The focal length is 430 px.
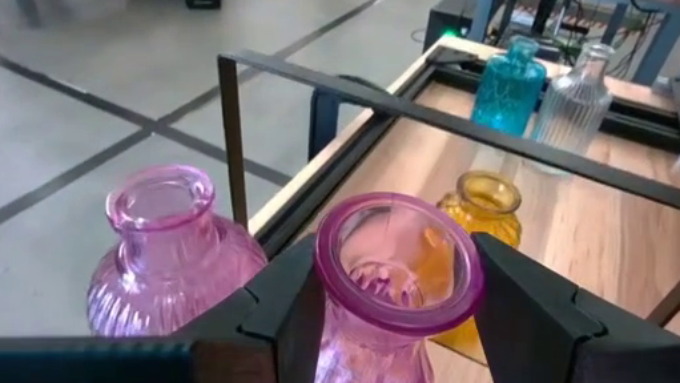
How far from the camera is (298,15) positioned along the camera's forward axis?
3194 mm

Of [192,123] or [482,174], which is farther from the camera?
[192,123]

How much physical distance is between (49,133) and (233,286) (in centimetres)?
217.1

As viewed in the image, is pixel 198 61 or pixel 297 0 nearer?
pixel 198 61

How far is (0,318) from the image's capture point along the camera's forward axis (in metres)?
1.250

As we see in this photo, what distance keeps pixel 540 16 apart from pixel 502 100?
2.484 m

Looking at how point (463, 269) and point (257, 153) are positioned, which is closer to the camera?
point (463, 269)

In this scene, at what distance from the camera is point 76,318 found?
1255 mm

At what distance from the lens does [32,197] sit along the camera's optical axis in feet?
5.326

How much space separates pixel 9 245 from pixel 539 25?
9.105 ft

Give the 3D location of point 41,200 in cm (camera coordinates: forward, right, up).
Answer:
(161.3, -107.8, -3.0)

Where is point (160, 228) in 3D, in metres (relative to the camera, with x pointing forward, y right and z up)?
(0.130, -0.053, -0.011)

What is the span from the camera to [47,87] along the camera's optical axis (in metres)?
2.226

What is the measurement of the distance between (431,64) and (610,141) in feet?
0.796

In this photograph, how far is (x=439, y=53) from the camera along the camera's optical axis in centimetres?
60.1

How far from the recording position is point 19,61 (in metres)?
2.402

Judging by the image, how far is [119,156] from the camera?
1.833 m
